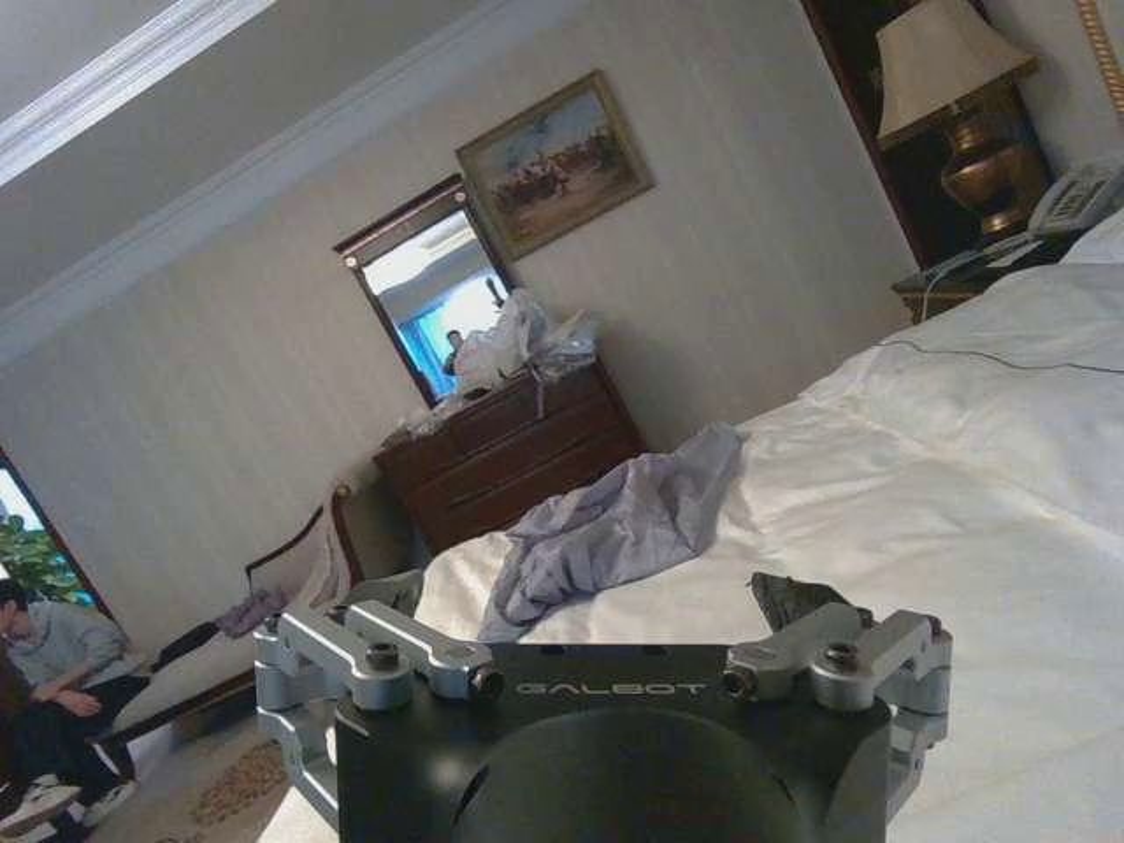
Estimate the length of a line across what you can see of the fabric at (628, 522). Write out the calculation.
Actual size ≈ 47.7 cm
Endpoints: (495, 585), (729, 476)
Size in pixels = √((729 − 495)² + (585 − 476)²) = 258 px
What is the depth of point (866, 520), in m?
0.865
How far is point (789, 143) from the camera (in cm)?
333.9
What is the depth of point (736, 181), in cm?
339.1
